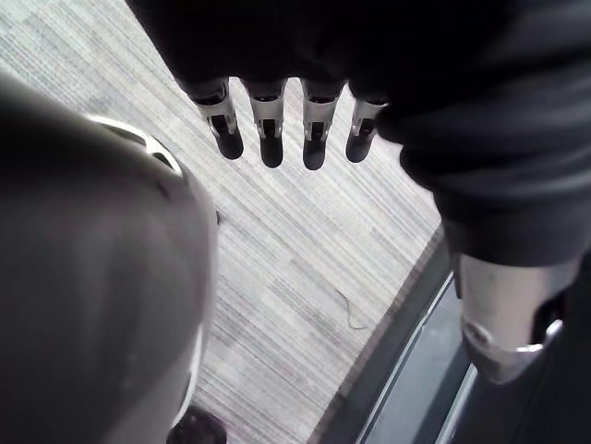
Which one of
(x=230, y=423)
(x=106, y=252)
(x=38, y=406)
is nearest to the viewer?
(x=38, y=406)

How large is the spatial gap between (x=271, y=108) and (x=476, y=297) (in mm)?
112

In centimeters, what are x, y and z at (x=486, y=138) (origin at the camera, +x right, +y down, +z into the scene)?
(3.5, -1.8, 5.4)

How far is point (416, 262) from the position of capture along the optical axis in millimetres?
720

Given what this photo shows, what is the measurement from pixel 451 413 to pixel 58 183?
0.68m

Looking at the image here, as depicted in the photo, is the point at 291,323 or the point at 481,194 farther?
the point at 291,323

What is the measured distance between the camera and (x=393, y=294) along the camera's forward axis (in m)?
0.68

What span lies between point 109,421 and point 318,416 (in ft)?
1.87

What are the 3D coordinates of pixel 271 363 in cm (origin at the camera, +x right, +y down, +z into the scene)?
(-6.4, 26.8, 56.7)

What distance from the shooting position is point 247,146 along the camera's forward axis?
0.61 m

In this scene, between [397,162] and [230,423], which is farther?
[397,162]

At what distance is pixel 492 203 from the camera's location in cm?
6.1

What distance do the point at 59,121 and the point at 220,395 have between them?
540 millimetres

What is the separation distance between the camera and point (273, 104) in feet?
0.42

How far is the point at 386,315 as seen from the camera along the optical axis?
2.197 feet

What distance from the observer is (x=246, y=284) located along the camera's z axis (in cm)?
57.1

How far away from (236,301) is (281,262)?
11.9 cm

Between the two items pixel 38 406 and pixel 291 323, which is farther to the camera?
pixel 291 323

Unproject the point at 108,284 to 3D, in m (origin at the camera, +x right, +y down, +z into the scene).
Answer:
(-0.082, 0.023, 0.119)

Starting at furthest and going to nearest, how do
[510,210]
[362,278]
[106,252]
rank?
1. [362,278]
2. [106,252]
3. [510,210]

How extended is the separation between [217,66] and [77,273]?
90mm

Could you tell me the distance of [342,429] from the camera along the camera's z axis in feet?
1.73

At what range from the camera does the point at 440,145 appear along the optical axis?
60 mm
